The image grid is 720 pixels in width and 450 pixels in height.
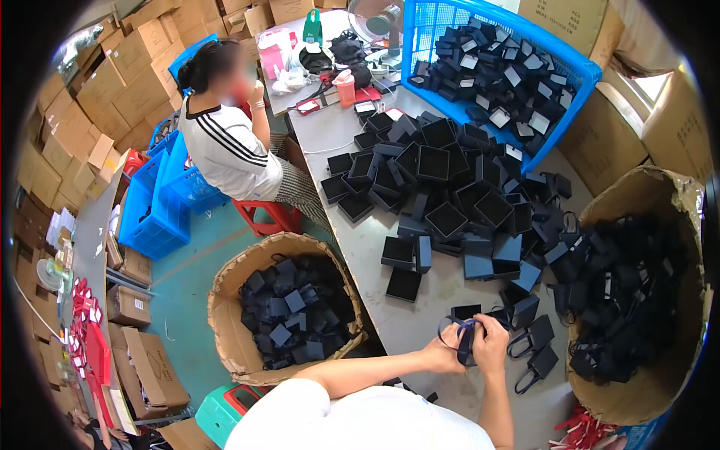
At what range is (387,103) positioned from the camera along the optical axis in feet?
3.211

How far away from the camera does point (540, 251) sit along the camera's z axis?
637 mm

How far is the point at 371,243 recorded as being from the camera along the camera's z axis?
0.717 meters

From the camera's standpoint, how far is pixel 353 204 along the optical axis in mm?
755

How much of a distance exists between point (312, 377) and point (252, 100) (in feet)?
2.927

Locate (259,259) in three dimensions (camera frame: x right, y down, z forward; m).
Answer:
(-0.541, 0.144, 1.044)

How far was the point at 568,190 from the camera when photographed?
0.749 meters

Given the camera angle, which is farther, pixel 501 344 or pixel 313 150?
pixel 313 150

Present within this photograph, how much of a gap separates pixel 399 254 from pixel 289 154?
1.119m

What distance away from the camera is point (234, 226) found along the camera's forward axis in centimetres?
151.1

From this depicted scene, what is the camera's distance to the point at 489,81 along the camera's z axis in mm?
823

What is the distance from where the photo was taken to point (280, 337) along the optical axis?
0.977 meters

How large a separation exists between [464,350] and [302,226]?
4.220 ft

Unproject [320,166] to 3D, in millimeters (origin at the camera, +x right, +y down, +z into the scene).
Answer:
(-187, -239, 842)

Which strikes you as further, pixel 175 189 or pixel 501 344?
pixel 175 189

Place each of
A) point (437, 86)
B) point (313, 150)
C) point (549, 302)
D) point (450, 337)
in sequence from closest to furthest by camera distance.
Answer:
1. point (450, 337)
2. point (549, 302)
3. point (313, 150)
4. point (437, 86)

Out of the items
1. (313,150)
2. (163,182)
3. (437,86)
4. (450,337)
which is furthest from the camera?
(163,182)

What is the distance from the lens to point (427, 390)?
0.527 m

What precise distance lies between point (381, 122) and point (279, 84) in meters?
0.689

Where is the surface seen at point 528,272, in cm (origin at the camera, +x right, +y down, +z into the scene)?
(47.8, 13.0, 57.4)

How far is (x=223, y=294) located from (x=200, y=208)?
112.5 cm

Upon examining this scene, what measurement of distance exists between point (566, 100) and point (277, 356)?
186.1 cm
